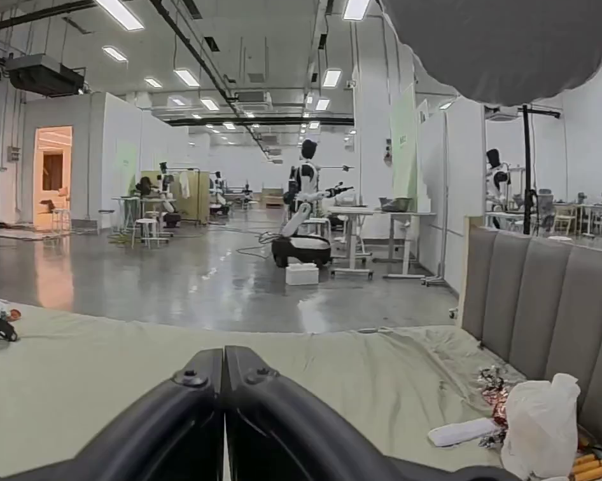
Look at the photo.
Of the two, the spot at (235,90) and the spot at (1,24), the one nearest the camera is the spot at (1,24).
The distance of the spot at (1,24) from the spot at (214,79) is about 14.9 feet.
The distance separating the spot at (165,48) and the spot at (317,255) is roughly 19.9 feet.
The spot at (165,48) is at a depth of 22.5 feet.
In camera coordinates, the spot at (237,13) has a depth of 22.2 feet.
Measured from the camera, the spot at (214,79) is 23.5 feet away.
